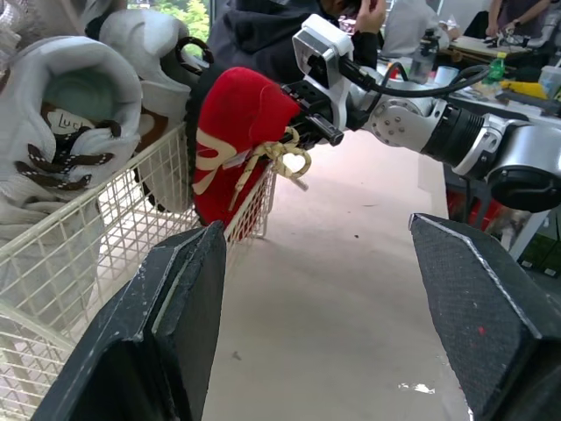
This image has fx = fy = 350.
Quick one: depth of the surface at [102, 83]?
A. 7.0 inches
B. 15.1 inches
A
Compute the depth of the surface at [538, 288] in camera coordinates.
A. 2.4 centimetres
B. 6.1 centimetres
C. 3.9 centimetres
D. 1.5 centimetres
B
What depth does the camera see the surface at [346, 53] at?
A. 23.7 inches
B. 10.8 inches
B
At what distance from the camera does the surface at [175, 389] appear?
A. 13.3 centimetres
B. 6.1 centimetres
B
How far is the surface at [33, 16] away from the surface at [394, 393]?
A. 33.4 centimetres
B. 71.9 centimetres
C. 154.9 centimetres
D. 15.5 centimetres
A
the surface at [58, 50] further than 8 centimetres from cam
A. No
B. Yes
B
